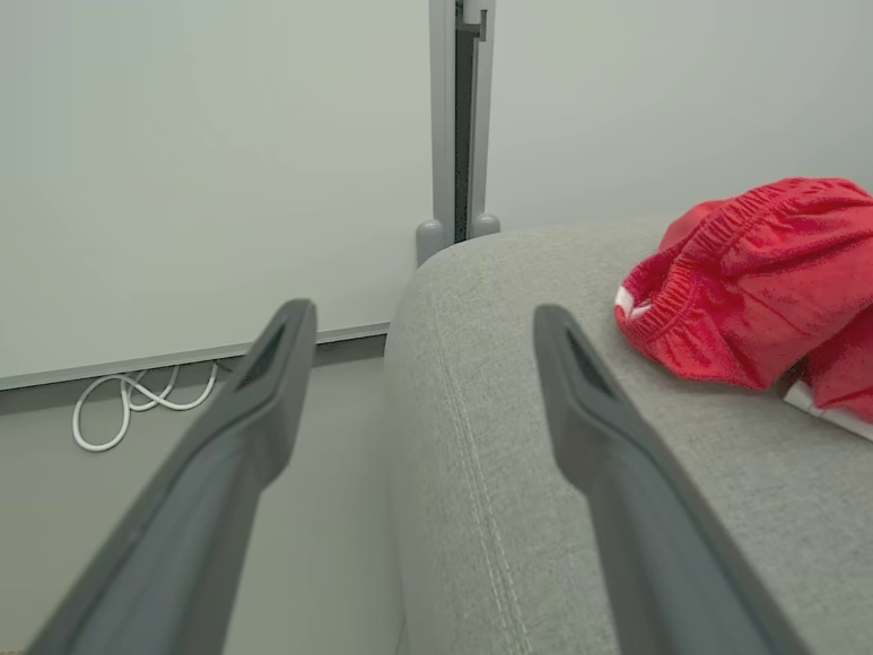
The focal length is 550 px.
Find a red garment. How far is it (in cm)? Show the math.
Position in the image: (792, 274)
Edges: (805, 381), (857, 185)
Apparent span = √((857 - 805)² + (381 - 185)²) = 203 px
True span ≈ 9.5 cm
Distance = focal length · true span / apparent span = 550 · 9.5 / 203 = 25.7 cm
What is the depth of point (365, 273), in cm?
77.7
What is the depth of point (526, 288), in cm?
38.9
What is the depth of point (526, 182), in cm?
75.3
